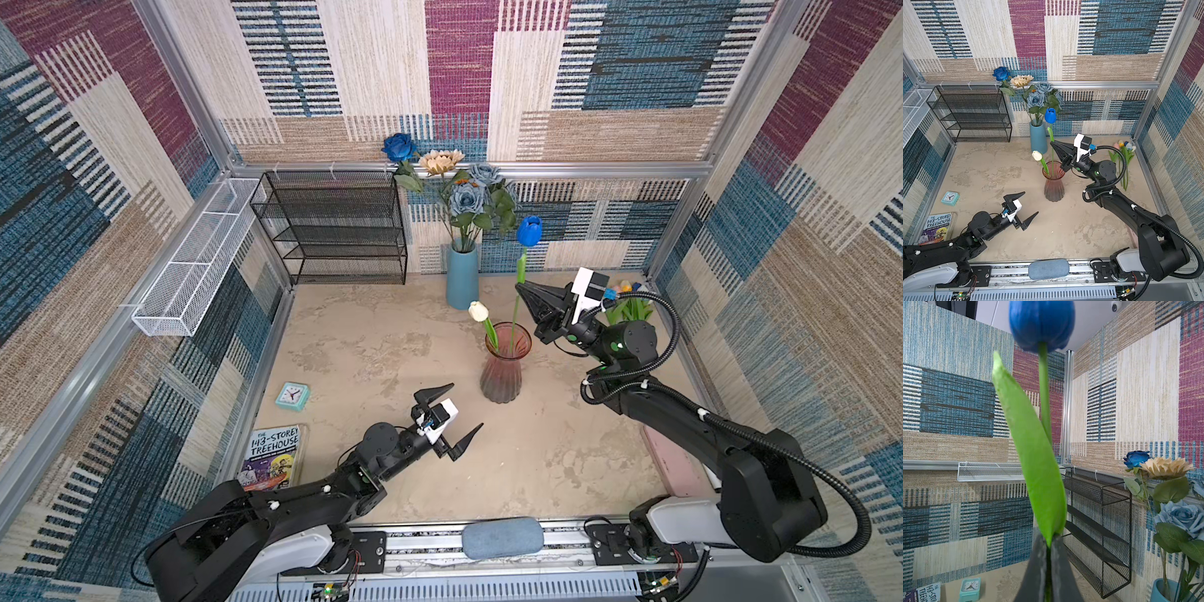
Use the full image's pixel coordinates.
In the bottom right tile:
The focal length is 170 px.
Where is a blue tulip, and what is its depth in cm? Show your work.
Location: (1042, 324)
Edges: (1010, 327), (1074, 327)
Apparent span = 1074 - 1010 = 64 px
Actual span ≈ 3.5 cm
Distance = focal length * actual span / apparent span = 170 * 3.5 / 64 = 9.3 cm
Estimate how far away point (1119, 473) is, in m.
0.61
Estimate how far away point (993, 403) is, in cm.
72.5
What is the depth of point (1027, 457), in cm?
8.5
